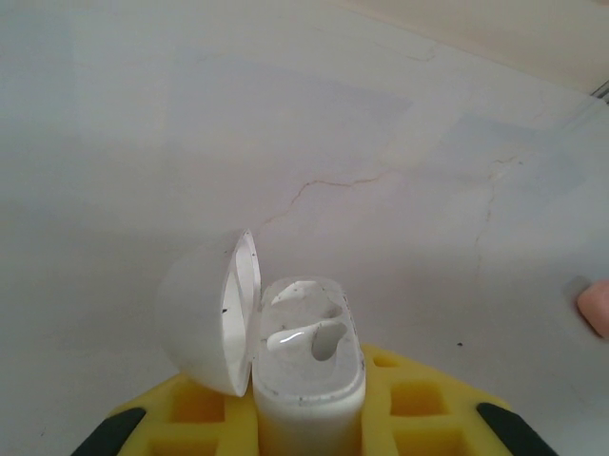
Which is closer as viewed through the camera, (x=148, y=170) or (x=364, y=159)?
(x=148, y=170)

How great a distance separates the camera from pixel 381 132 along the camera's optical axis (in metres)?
0.351

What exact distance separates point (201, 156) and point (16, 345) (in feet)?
0.475

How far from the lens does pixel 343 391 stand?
0.197ft

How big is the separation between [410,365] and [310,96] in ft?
0.983

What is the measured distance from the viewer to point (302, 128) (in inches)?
12.08

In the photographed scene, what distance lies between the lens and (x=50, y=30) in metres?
0.256

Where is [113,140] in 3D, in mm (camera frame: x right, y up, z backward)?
(-118, 53, -229)

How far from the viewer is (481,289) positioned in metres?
0.290

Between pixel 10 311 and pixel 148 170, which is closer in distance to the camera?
pixel 10 311

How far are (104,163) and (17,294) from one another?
0.085 meters

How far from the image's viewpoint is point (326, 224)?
262 mm

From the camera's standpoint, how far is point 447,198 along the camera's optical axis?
0.337 meters

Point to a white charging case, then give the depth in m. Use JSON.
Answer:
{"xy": [309, 380], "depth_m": 0.063}

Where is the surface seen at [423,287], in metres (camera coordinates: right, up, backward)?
(0.084, -0.044, -0.266)

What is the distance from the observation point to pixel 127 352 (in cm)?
17.1

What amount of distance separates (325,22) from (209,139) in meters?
0.256

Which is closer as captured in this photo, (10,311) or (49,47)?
(10,311)
